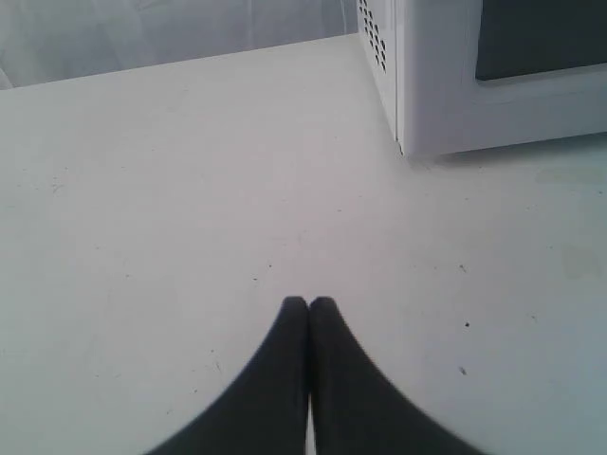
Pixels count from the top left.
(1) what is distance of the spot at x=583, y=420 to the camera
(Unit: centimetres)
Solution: It's 24.4 centimetres away.
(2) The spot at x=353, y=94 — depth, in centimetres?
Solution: Looks like 58.4 centimetres.
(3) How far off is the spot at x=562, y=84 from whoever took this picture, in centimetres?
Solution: The spot at x=562, y=84 sits about 39.9 centimetres away.
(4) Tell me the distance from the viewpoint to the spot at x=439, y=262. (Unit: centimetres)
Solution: Around 34.7 centimetres.
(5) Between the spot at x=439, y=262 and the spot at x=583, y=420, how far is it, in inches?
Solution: Just about 5.2 inches.
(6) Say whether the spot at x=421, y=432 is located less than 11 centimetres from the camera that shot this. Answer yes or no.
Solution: yes
